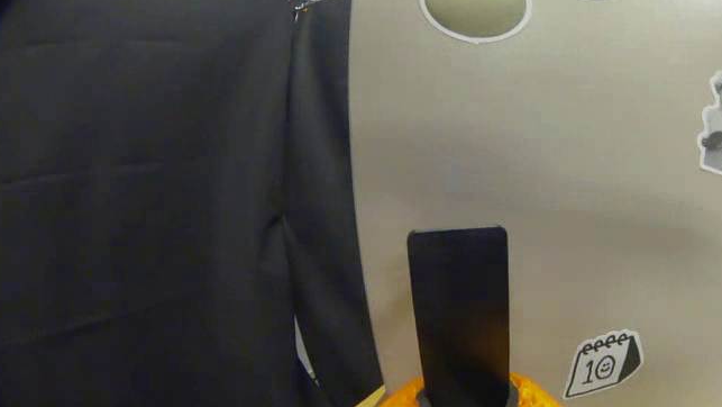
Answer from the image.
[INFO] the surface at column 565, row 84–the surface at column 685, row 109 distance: 6.5 centimeters.
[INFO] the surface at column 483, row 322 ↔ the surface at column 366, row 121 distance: 9.5 centimeters.
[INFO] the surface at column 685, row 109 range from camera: 10.9 centimeters.
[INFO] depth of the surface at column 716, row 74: 10.2 centimeters.
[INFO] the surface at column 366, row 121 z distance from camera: 14.0 centimeters.
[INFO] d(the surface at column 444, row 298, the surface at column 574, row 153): 8.2 centimeters.
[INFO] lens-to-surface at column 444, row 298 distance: 11.0 centimeters.
